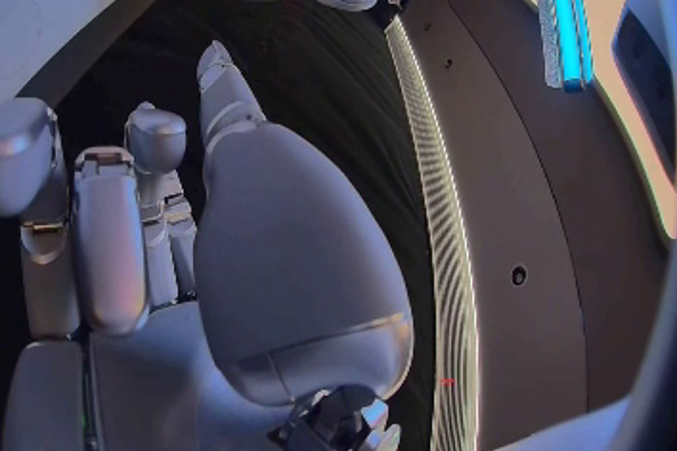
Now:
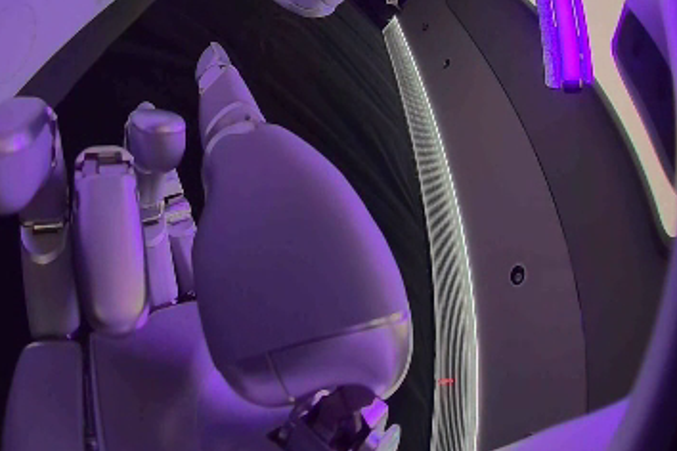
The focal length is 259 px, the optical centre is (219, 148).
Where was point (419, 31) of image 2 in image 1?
[421, 31]
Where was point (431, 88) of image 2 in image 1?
[433, 88]
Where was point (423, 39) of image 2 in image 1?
[425, 39]
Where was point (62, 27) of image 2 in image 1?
[66, 24]
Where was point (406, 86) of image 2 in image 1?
[408, 86]
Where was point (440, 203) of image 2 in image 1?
[442, 204]
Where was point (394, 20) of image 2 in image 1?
[396, 19]
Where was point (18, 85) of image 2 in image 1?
[22, 80]
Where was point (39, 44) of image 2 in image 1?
[43, 41]
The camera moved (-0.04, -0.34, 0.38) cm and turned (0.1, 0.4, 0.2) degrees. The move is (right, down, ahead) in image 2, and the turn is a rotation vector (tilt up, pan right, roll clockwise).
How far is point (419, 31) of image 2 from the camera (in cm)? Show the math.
Same point in image 1: (421, 31)
Lens distortion: too large to triangulate
Estimated depth: about 206.1 cm
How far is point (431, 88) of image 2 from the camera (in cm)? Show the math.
Same point in image 1: (433, 88)
Lens distortion: too large to triangulate
Estimated depth: about 169.1 cm
